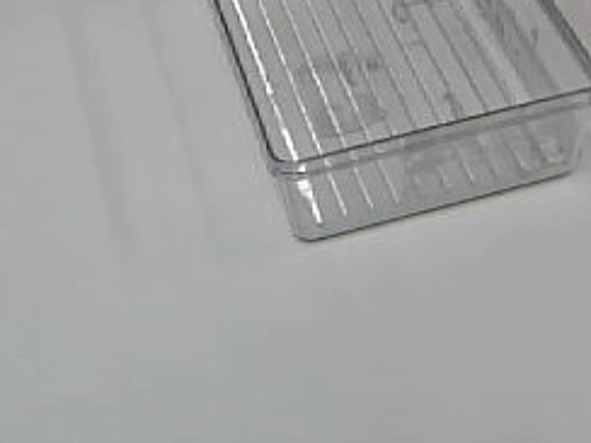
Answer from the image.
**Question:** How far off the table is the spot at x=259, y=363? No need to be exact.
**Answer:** 0 millimeters

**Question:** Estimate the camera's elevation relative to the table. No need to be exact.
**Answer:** 357 millimeters

